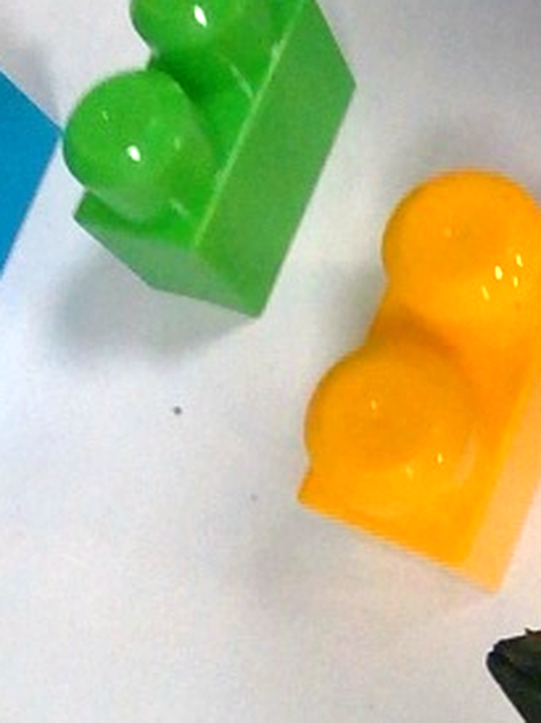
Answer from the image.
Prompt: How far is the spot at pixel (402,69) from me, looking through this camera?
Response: 25.0 cm

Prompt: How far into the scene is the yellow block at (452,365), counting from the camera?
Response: 16.9 cm

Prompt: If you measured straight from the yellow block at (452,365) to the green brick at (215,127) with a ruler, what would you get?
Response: 7.7 cm

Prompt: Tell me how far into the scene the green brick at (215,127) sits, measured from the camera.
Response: 21.3 cm

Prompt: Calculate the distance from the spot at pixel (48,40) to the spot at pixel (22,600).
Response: 15.5 cm

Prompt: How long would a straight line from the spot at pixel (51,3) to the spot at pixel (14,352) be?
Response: 10.8 cm

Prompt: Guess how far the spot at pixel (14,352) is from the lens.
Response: 26.5 cm

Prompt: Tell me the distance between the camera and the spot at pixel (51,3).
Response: 30.4 cm

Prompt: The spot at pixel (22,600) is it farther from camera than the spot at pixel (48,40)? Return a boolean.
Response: false

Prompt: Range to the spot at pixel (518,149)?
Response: 23.2 cm

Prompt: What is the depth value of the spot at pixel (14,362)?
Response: 26.4 cm

